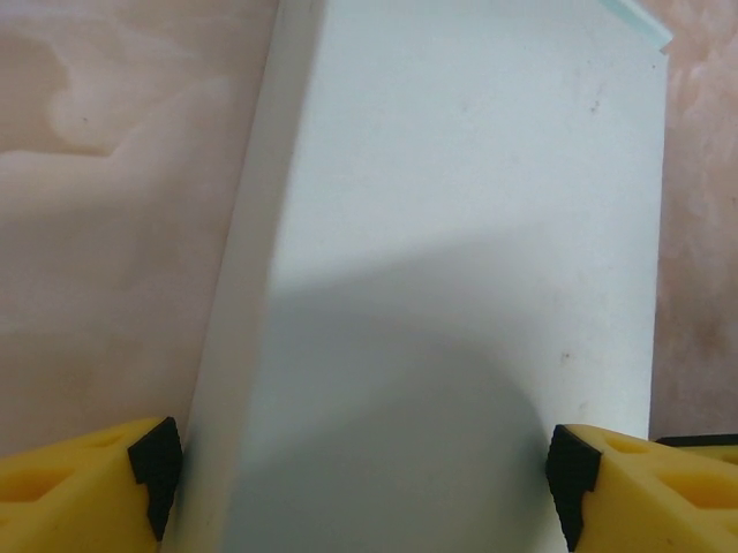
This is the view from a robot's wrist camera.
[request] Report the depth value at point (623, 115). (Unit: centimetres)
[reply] Approximately 11.6 centimetres.
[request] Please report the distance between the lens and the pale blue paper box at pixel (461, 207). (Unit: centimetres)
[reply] 9.2 centimetres, roughly.
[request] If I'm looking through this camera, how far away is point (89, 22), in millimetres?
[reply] Its depth is about 95 millimetres.
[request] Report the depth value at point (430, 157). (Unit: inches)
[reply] Depth: 3.5 inches.
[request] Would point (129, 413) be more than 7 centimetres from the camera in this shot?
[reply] yes
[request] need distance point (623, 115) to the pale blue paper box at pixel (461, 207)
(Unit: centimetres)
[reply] approx 6.0 centimetres
